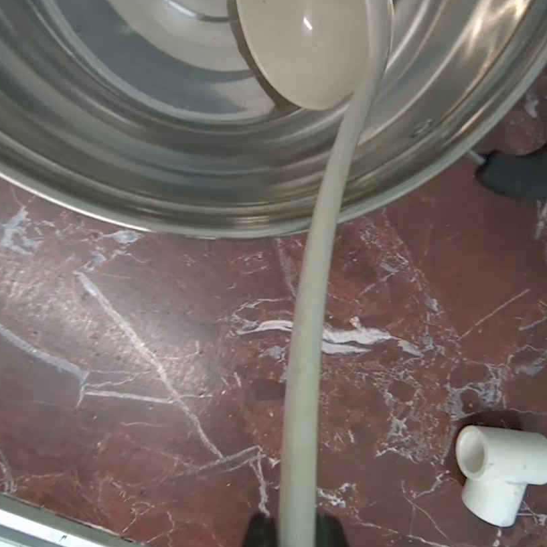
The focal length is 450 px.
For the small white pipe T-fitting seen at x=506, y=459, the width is 6 centimeters.
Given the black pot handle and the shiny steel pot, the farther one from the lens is the shiny steel pot.
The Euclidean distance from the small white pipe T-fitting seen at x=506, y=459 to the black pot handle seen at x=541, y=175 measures 22 centimeters.
